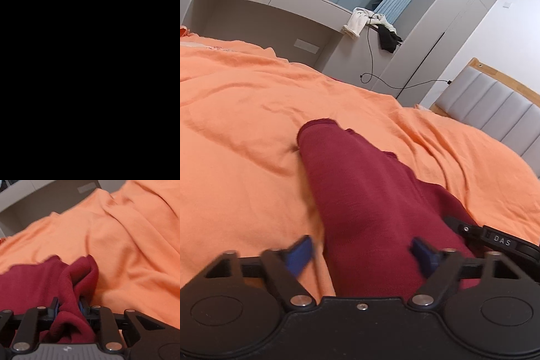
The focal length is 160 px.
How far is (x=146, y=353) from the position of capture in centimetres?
5.9

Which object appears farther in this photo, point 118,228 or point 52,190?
point 52,190

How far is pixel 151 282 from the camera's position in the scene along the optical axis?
0.570 feet

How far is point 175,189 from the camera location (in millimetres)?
246

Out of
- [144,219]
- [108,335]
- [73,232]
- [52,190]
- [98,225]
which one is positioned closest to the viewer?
[108,335]

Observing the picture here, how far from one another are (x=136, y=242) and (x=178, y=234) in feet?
0.237

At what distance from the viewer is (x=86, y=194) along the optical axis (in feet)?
6.859

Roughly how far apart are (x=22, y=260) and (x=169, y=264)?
342mm

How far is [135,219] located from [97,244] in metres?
0.080

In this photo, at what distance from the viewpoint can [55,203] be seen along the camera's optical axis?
7.072ft

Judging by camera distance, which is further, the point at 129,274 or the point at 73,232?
the point at 73,232

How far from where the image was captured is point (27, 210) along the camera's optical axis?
2197mm

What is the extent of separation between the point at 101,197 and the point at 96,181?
1.871 meters

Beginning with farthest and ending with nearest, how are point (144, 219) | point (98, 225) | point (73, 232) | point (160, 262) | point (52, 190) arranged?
1. point (52, 190)
2. point (73, 232)
3. point (98, 225)
4. point (144, 219)
5. point (160, 262)

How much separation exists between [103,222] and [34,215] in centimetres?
227.6

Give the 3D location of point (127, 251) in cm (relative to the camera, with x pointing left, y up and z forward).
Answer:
(-5.9, 2.8, 24.0)

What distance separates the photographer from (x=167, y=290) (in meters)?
0.156

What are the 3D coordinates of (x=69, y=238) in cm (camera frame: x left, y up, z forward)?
(4.9, 7.4, 36.1)

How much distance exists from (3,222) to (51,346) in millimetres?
2296

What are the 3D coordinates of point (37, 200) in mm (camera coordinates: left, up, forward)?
(770, 1062, 2112)

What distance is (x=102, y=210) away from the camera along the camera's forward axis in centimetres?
40.8

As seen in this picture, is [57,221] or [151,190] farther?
[57,221]

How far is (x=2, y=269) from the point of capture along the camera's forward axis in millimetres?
405
